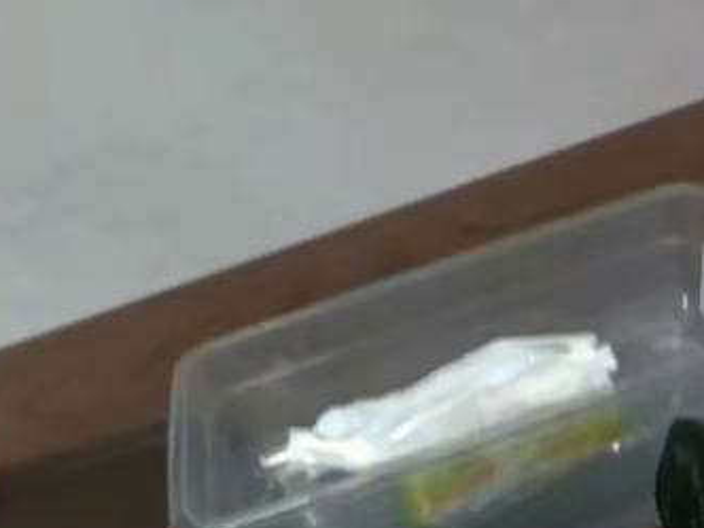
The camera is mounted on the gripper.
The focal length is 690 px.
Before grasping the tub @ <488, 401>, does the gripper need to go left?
no
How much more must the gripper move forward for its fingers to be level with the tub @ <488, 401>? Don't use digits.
twenty-five centimetres
